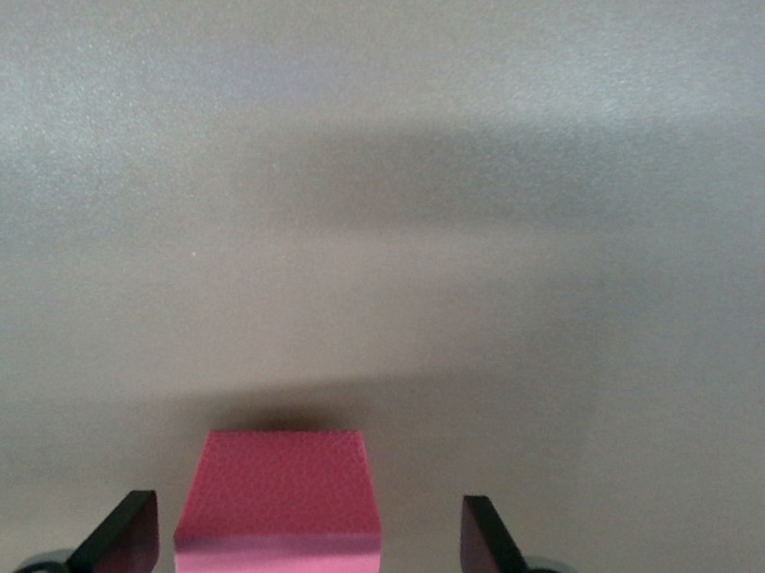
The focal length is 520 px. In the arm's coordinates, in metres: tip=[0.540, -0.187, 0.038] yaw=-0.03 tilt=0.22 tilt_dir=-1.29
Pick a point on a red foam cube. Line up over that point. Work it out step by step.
Red foam cube: at (279, 533)
Spot straight below the gripper: (310, 520)
Offset right in the picture ~ -0.009 m
Offset up in the picture ~ 0.010 m (measured in the arm's xy plane; from this camera angle, the point appears below the landing spot)
Picture right, in the arm's axes = (cos(yaw), sin(yaw)) = (cos(-0.03), sin(-0.03)) = (1.000, -0.030)
Picture up, in the arm's axes = (-sin(yaw), cos(yaw)) = (0.030, 1.000)
Move = offset right * picture right + offset up * picture up = -0.009 * (1.000, -0.030) + 0.010 * (0.030, 1.000) = (-0.009, 0.010) m
Goal = tip + move = (0.540, -0.187) + (-0.009, 0.010) = (0.531, -0.177) m
Length of the move = sqrt((-0.009)**2 + 0.010**2) = 0.013 m
Lined up before moving (within 0.02 m)? 0.013 < 0.02, so yes
